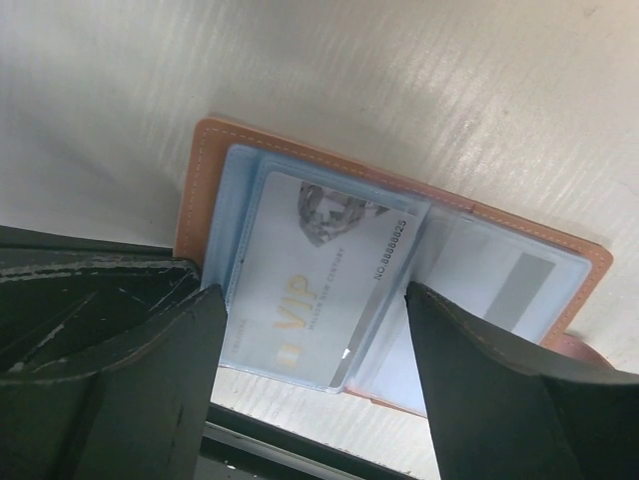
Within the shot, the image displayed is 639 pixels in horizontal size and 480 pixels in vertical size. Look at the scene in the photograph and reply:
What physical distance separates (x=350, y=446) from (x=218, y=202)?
0.480ft

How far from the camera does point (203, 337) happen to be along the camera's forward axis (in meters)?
0.119

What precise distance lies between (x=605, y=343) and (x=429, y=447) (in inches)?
3.80

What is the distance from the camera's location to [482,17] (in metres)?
0.115

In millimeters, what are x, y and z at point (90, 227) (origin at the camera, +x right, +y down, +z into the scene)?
(-93, -7, 156)

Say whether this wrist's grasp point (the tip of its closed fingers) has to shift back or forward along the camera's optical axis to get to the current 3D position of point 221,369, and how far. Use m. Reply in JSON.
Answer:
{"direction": "forward", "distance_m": 0.035}

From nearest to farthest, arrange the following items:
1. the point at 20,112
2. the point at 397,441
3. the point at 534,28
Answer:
the point at 534,28, the point at 20,112, the point at 397,441

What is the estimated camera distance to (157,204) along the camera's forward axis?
149mm

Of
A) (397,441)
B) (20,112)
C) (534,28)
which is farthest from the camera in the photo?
(397,441)

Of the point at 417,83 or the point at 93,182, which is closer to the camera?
the point at 417,83

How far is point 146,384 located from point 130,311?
0.056 m

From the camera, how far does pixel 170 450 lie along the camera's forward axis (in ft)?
0.307

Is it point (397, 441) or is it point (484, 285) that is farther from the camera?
point (397, 441)

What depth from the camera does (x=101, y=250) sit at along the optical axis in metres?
0.121

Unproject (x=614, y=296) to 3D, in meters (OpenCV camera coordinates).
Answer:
(0.117, 0.020, 0.154)

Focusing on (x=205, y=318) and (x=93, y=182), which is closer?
(x=205, y=318)

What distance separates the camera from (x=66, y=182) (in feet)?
0.484

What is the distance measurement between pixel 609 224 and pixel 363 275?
0.091 m

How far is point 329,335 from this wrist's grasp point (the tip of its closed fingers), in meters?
0.024

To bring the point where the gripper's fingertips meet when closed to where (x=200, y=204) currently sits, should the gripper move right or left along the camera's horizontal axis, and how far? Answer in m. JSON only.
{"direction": "left", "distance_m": 0.042}

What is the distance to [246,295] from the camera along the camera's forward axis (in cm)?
15.2

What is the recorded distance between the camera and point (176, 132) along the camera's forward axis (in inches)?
5.36

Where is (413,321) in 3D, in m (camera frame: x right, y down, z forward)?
(0.034, 0.028, 0.142)

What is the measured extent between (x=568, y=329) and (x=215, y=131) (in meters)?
0.161

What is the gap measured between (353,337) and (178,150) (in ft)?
0.328

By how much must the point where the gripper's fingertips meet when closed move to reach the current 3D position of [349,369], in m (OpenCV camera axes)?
(0.014, 0.037, 0.021)

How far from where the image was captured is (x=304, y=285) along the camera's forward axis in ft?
0.494
